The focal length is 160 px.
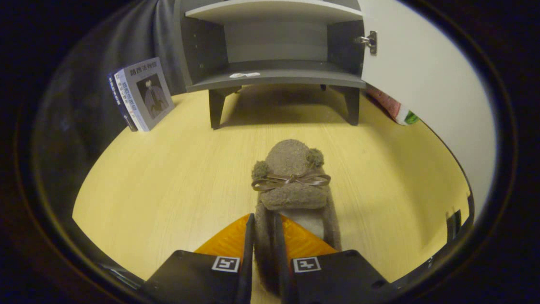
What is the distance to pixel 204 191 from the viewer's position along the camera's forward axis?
0.228 metres

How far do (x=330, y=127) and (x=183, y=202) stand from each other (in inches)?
13.13

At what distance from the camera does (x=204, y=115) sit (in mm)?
399

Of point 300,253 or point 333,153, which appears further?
point 333,153

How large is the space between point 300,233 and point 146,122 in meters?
0.491

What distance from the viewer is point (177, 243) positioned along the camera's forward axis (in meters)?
0.162

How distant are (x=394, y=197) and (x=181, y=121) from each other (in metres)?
0.533

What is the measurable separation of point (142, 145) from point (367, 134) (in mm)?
569

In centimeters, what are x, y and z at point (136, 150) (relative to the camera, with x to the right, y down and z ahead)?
(-36.5, -0.9, 31.4)

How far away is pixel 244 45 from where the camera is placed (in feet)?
1.316

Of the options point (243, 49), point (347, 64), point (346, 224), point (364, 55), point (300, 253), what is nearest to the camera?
point (300, 253)

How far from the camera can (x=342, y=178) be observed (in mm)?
232

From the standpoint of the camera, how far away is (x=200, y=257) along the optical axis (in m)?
0.063

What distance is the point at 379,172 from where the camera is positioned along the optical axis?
0.233 meters

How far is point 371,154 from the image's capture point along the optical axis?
0.264m

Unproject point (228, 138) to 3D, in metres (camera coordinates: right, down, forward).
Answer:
(-0.085, -0.032, 0.316)

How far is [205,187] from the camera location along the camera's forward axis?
0.234 meters

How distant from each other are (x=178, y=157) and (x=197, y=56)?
24.2 cm

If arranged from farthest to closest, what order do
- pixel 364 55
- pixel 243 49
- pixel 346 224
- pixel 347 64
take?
pixel 243 49, pixel 347 64, pixel 364 55, pixel 346 224

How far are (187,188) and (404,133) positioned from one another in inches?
20.85

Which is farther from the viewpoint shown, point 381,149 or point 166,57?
point 166,57

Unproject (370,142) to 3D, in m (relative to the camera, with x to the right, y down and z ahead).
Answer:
(0.215, -0.024, 0.288)

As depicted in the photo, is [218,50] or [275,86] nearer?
[218,50]
